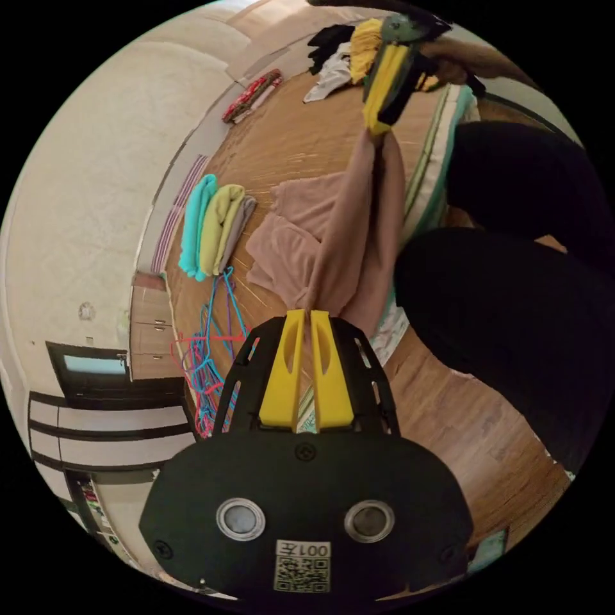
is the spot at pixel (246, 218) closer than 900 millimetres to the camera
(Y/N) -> Y
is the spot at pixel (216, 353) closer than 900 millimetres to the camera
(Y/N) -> Y
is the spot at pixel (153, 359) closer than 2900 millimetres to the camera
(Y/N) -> Y
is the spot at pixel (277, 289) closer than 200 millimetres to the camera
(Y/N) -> N
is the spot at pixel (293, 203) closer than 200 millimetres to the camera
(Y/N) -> N
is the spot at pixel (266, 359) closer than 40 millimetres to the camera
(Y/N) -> N
